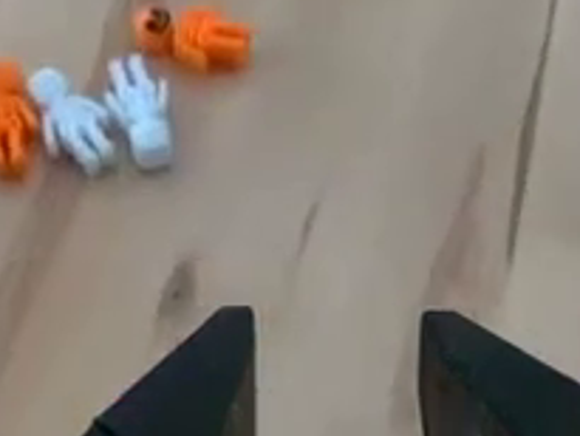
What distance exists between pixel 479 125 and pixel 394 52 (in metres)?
0.035

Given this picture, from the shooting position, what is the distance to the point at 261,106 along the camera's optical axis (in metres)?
0.272

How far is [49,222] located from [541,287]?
135mm

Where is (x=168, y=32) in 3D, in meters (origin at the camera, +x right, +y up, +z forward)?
(-0.037, 0.056, 0.272)

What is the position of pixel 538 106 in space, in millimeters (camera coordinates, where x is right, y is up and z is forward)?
(74, 34, 276)

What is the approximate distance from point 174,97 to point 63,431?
10.2 cm

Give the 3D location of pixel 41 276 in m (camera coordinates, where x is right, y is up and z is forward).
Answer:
(-0.067, -0.015, 0.245)

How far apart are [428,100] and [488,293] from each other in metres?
0.063

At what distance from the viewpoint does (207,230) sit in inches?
9.96

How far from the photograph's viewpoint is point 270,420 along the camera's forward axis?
230mm

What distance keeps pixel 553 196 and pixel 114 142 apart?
126 millimetres

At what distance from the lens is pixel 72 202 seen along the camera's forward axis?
0.839ft

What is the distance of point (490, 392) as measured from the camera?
0.084 meters

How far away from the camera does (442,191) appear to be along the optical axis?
0.857 feet

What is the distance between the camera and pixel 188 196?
25.7cm

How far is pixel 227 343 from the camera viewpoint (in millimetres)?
95

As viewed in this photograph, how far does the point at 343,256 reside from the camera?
25.1 cm
